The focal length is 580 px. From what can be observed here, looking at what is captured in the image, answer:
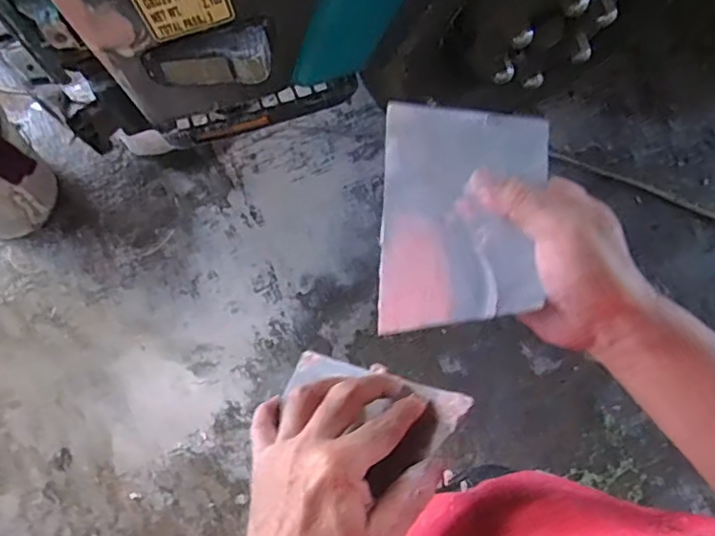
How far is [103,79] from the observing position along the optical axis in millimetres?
1070

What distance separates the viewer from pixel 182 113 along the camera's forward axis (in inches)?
48.34

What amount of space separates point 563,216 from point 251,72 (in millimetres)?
803

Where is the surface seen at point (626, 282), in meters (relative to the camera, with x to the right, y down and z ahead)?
(0.152, 0.009, 0.328)

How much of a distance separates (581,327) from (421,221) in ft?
0.384

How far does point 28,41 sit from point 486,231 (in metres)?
0.916

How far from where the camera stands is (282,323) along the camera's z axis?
1.552 meters

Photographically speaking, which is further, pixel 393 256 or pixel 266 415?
pixel 266 415

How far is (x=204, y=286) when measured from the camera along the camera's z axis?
1597 millimetres

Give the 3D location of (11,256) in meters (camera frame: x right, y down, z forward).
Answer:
(-0.989, -0.026, 1.694)

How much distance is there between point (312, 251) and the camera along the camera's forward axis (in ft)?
5.283

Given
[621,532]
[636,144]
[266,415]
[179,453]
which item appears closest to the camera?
[621,532]

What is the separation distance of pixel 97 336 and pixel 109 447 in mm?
299

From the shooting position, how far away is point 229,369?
1506 millimetres

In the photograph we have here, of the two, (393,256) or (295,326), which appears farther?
(295,326)

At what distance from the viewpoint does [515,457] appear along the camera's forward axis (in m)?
1.492

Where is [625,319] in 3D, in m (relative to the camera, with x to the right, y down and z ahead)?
(0.154, 0.030, 0.331)

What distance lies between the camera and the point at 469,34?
1.361m

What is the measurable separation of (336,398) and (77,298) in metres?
1.457

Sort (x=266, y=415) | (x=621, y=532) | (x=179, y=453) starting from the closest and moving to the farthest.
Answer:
(x=621, y=532) < (x=266, y=415) < (x=179, y=453)

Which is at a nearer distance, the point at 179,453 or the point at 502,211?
the point at 502,211

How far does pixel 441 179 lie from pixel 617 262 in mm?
117

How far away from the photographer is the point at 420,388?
42.0 cm
